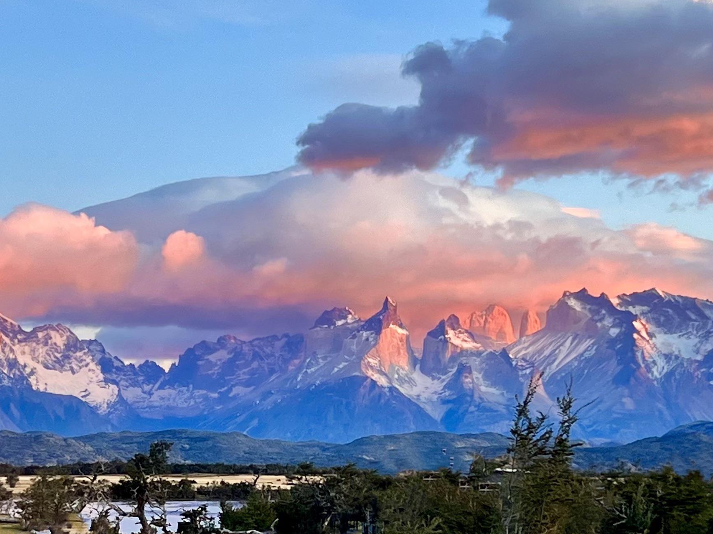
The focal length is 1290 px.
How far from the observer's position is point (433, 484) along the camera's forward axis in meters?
35.7

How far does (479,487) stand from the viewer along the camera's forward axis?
31.4 metres

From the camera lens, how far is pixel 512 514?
96.7 feet

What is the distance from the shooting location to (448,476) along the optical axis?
34.1 m

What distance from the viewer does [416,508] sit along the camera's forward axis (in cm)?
6068

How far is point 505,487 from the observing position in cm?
2997
